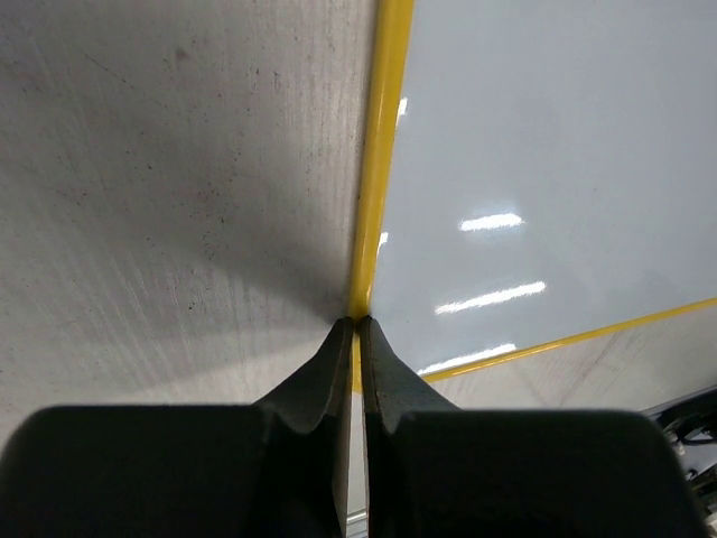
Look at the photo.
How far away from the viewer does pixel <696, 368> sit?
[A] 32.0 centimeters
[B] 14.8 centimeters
[A] 32.0 centimeters
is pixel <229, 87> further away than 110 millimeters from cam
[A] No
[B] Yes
[A] No
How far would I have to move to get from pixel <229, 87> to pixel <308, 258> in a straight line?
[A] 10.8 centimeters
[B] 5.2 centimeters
[B] 5.2 centimeters
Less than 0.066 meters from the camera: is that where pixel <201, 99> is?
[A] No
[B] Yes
[A] No
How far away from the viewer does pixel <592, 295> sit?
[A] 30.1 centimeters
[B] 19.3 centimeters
[B] 19.3 centimeters
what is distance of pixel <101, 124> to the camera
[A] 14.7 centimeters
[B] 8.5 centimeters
[B] 8.5 centimeters
